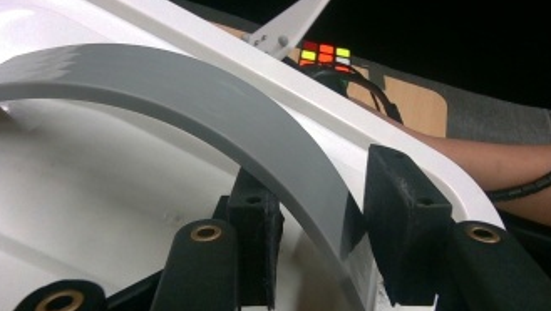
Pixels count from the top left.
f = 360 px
The surface at <479, 66> is less than 3 m from camera, true?
yes
If I'm looking through this camera, how far away is the surface at <339, 86> in metres?
0.282 m
Compare the depth of the surface at <543, 127> and the surface at <486, 44>. Which is farther?
the surface at <543, 127>
Estimate how far the surface at <479, 66> lies from the surface at <339, 86> in the physical scene. Use metres.
1.215 m
Which object, the surface at <424, 104> or the surface at <506, 191>, has more distance to the camera?
the surface at <424, 104>
What's the as-the-crow-flies distance from the surface at <543, 127> to the surface at <506, 191> in metres?
1.437 m
Checking: how far is the surface at <530, 231> from my camera right now in metres?
0.342 m
Please compute the straight-line distance between the surface at <530, 231> and the surface at <424, 104>. Use metres.
0.188 m
